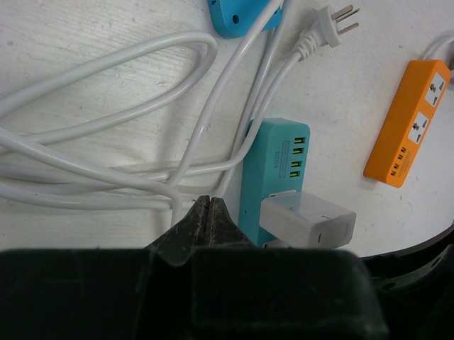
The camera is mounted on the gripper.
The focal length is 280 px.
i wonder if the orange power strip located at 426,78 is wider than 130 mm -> No.
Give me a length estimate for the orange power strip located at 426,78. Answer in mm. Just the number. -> 154
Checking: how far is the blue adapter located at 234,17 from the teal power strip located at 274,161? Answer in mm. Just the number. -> 115
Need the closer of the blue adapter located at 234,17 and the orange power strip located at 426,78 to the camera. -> blue adapter
